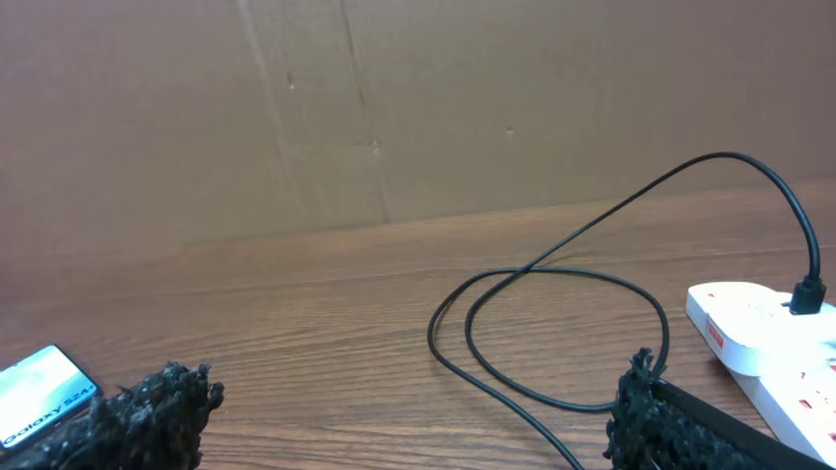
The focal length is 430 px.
**Question:** So is the white power strip at pixel (773, 345) left of the fingers, or right of them?
Options: right | left
**Answer:** right

**Question:** How far forward of the tool tip is the white power strip at pixel (773, 345), along the tool axis?
Options: 30.5 inches | 9.3 inches | 16.8 inches | 5.1 inches
**Answer:** 5.1 inches

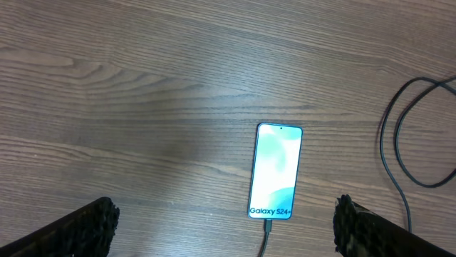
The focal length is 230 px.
**Question:** So is the phone at pixel (279, 138) left of the fingers, or right of them?
Options: right | left
**Answer:** right

**Question:** How far forward of the tool tip is the phone at pixel (279, 138), along the tool axis?
Options: 15.0 inches | 10.2 inches | 32.8 inches | 22.2 inches
**Answer:** 10.2 inches

